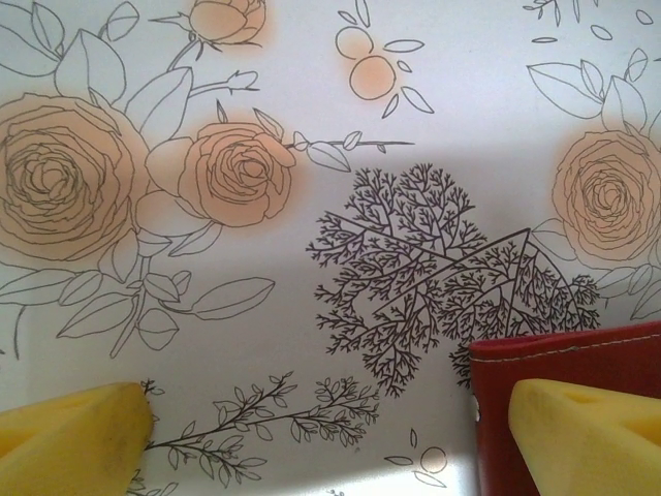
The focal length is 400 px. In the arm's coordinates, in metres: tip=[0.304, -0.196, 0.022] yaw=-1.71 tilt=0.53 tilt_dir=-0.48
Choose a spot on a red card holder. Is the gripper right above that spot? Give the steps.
Red card holder: pixel (618, 359)
Spot straight below the gripper: (335, 385)
Error right in the image ≈ 0.068 m
Error up in the image ≈ 0.006 m
Image right, in the arm's axes = (cos(yaw), sin(yaw)) = (cos(-1.71), sin(-1.71)) = (-0.139, -0.990)
Image up, in the arm's axes = (-sin(yaw), cos(yaw)) = (0.990, -0.139)
Move = error right · image right + error up · image up = 0.068 · (-0.139, -0.990) + 0.006 · (0.990, -0.139) = (-0.004, -0.068) m
Goal = tip + move = (0.304, -0.196) + (-0.004, -0.068) = (0.300, -0.264) m
Length of the move = √((-0.004)² + (-0.068)²) = 0.068 m
Lined up (within 0.02 m)? 0.068 ≥ 0.02, so no
